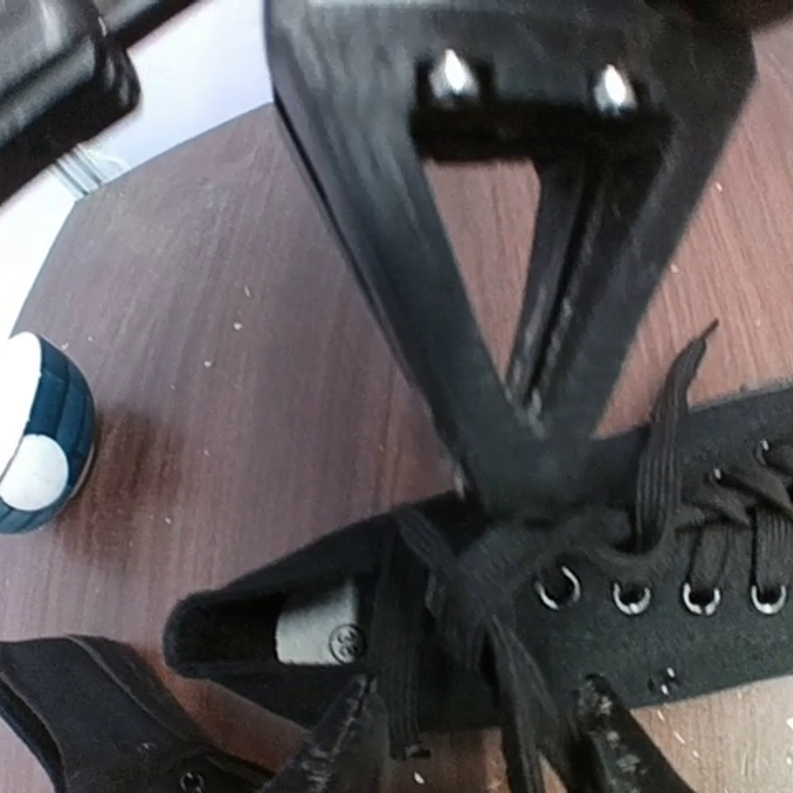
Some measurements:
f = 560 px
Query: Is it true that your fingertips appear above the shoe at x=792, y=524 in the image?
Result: no
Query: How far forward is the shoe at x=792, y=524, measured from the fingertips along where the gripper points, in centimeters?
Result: about 3.2 cm
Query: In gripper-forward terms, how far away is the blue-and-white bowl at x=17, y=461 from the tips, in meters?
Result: about 0.110 m
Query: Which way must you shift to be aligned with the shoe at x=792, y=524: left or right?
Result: right
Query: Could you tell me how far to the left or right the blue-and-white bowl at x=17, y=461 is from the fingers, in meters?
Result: 0.217 m to the left
